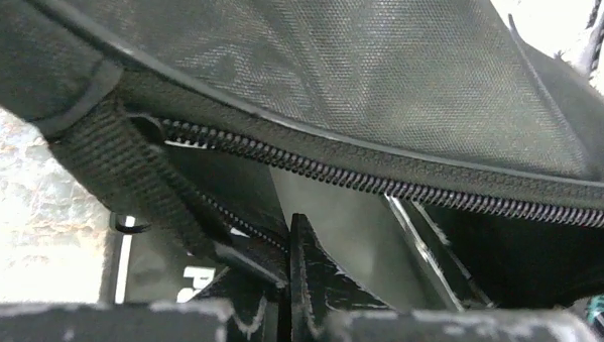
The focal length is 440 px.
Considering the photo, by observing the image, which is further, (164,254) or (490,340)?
(164,254)

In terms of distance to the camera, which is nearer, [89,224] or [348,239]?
[89,224]

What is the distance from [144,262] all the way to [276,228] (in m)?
0.11

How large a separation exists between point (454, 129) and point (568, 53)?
16.41 inches

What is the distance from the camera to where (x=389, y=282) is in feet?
0.98

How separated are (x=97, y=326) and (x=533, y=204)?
88mm

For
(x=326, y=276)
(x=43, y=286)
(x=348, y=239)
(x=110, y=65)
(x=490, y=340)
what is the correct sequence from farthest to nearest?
(x=348, y=239) → (x=43, y=286) → (x=326, y=276) → (x=110, y=65) → (x=490, y=340)

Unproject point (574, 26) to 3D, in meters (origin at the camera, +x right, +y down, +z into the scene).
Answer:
(0.269, -0.143, 0.432)

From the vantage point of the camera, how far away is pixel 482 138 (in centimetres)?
9.6

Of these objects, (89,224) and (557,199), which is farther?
(89,224)

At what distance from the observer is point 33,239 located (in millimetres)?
192

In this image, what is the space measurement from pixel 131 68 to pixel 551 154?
90 mm

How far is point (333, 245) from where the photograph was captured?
273mm

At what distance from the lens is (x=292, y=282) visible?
0.295 feet

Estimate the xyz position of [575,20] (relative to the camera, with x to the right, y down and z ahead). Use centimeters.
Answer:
(27.1, -14.9, 43.3)

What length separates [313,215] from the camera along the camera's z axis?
0.853ft

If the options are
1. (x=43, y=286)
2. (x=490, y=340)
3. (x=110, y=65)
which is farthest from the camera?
(x=43, y=286)

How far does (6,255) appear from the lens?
186 millimetres

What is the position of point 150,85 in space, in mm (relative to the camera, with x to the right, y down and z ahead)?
(-26, -15, 73)

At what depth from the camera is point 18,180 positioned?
186mm

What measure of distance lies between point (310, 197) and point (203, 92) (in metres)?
0.18

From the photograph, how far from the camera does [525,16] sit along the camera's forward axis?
1.259 ft

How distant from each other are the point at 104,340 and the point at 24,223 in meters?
0.19
